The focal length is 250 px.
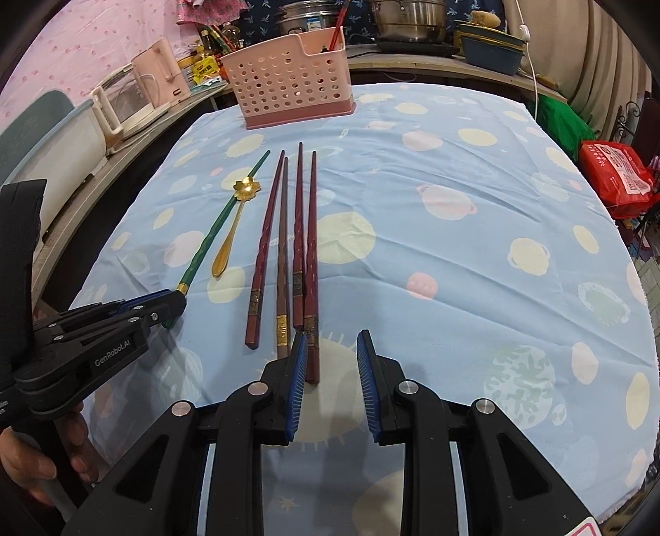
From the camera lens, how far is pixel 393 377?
0.259 feet

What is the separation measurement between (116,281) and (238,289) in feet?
0.607

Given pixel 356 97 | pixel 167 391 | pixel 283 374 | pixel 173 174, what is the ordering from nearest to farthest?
pixel 283 374 → pixel 167 391 → pixel 173 174 → pixel 356 97

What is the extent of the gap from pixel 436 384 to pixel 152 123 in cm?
79.0

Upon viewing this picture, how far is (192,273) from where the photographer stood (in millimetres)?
195

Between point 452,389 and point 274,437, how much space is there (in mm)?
99

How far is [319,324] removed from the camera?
15.2 centimetres

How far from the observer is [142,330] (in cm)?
11.4

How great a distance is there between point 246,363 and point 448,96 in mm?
508

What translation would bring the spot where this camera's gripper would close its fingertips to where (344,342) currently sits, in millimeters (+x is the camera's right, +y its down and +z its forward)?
(6, 1, 13)

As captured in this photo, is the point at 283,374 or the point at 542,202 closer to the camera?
the point at 283,374

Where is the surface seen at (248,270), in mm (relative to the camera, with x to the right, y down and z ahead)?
(-63, -5, 186)

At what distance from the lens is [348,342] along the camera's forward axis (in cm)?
14.2

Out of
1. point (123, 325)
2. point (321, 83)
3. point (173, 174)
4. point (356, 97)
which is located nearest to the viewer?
point (123, 325)

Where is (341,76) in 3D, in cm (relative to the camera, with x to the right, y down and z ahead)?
(1.3, -28.7, 28.1)

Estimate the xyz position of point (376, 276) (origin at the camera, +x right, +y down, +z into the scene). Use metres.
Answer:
(0.029, -0.001, 0.163)

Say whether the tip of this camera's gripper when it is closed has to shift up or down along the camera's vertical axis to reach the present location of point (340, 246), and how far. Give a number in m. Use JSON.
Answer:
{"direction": "up", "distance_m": 0.059}

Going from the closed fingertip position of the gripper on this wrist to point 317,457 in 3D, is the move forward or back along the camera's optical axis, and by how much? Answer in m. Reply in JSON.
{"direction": "back", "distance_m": 0.021}

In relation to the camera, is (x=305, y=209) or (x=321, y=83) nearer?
(x=305, y=209)

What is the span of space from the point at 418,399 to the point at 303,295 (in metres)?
0.108

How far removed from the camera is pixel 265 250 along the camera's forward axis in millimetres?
192

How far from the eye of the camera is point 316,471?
10.4cm

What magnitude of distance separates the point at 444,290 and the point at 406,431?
108mm

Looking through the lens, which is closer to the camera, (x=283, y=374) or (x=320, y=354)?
(x=283, y=374)

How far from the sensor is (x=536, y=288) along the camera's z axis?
13.4 cm

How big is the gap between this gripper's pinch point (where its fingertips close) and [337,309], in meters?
0.031

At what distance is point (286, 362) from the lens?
0.091 meters
